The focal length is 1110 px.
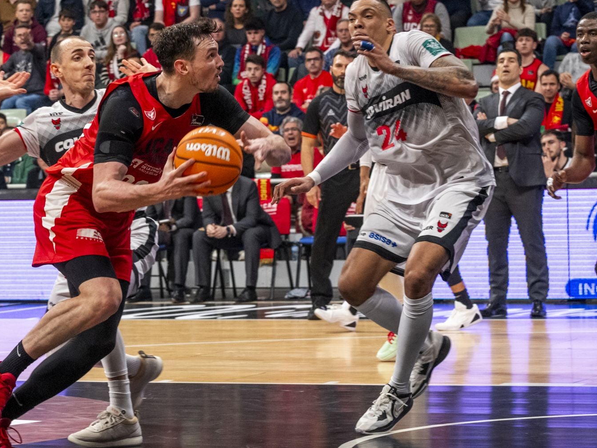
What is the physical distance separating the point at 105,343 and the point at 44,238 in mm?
560

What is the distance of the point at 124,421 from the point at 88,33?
12590 mm

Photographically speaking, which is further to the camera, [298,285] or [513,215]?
[298,285]

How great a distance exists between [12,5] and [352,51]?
9302mm

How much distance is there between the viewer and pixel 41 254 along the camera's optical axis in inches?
196

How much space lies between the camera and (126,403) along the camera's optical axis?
518 cm

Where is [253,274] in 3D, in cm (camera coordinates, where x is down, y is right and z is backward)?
(60, -52, -1310)

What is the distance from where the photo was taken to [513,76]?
10.8 metres

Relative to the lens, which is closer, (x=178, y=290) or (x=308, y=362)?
(x=308, y=362)

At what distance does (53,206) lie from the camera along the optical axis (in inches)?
195

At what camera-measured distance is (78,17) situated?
1734cm

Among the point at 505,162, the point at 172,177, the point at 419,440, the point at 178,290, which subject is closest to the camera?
the point at 172,177

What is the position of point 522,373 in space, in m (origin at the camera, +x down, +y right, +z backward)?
(0.95, 1.43, -7.04)

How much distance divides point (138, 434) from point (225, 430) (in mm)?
432

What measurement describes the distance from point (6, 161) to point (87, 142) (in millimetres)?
662

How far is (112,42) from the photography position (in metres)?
16.1

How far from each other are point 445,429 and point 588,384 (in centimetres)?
162

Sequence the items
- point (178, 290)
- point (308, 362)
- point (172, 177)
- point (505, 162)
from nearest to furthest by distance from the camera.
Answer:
point (172, 177), point (308, 362), point (505, 162), point (178, 290)

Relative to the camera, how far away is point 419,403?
603cm

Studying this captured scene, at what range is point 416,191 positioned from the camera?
232 inches

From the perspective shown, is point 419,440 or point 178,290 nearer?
point 419,440

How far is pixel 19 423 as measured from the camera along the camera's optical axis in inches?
223

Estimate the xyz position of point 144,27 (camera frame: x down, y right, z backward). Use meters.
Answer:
(-2.88, -2.26, -16.42)
